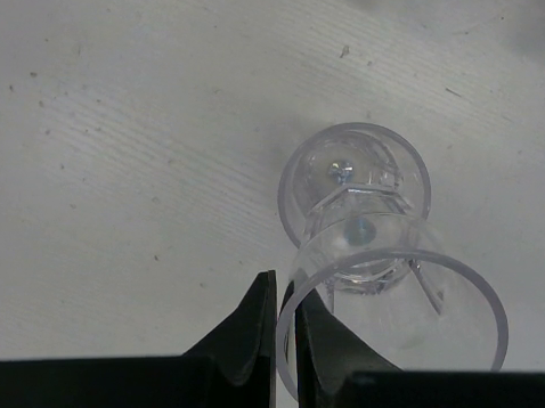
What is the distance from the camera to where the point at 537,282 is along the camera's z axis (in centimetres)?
26.7

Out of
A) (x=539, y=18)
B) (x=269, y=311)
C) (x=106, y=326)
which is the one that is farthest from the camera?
(x=106, y=326)

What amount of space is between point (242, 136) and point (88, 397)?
22.6cm

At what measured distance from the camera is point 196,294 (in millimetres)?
279

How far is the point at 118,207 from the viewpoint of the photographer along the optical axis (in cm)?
26.6

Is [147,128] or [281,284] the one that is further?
[281,284]

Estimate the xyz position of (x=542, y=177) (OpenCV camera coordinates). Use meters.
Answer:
(0.155, -0.015, 0.250)

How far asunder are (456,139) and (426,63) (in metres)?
0.04

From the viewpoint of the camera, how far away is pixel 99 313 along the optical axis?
285 millimetres

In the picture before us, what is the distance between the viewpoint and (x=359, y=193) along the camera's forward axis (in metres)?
0.25

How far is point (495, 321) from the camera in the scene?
0.865ft

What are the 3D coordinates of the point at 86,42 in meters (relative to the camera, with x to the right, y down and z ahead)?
(-0.100, -0.086, 0.243)

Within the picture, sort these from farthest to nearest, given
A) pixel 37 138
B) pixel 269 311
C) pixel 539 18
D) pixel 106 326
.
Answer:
pixel 106 326 → pixel 37 138 → pixel 539 18 → pixel 269 311

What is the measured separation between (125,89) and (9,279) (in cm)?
14.2

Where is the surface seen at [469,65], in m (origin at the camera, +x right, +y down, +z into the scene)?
(0.106, -0.074, 0.237)

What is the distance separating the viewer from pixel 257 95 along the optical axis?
246 millimetres

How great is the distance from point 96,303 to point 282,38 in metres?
0.20

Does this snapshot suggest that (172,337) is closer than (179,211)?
No

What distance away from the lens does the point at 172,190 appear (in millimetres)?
262

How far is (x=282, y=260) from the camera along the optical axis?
270 millimetres

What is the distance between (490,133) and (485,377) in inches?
9.59

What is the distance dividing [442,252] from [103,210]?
7.92 inches
